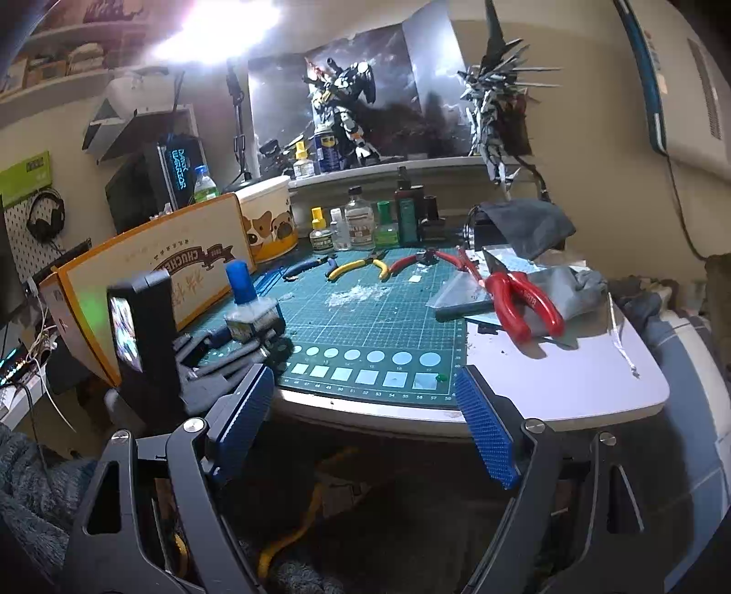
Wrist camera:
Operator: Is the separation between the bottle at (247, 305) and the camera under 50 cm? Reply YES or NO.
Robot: YES
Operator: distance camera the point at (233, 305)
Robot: Around 37.8 cm
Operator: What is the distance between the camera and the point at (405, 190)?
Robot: Around 43.2 cm
